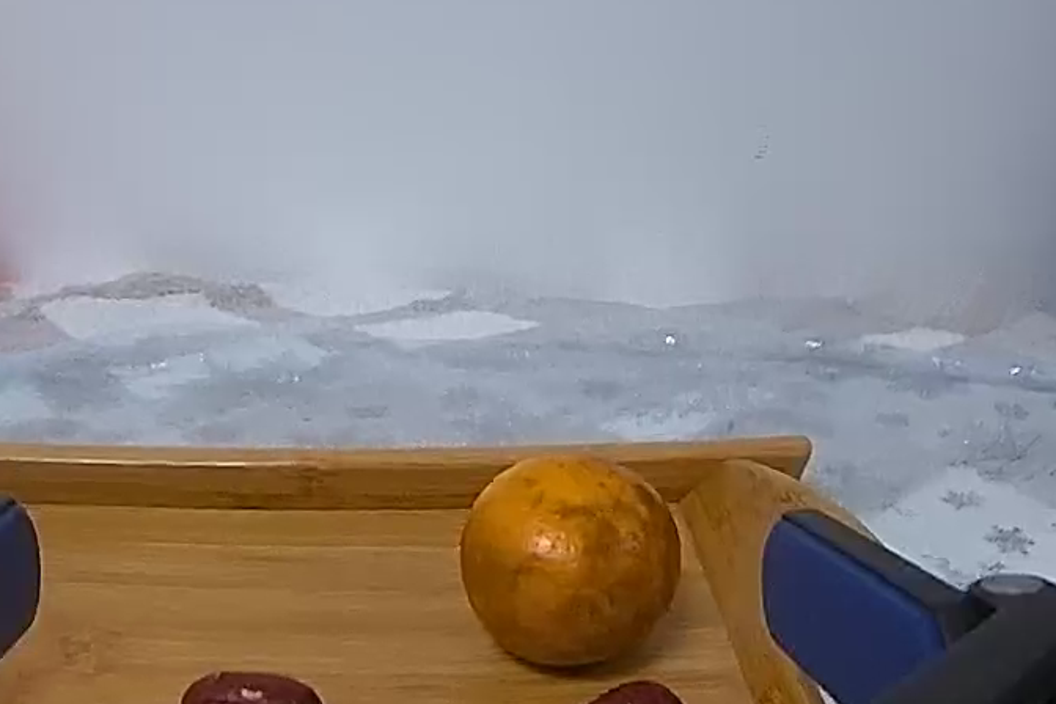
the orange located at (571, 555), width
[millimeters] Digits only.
52
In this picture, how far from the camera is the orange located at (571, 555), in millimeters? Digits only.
256
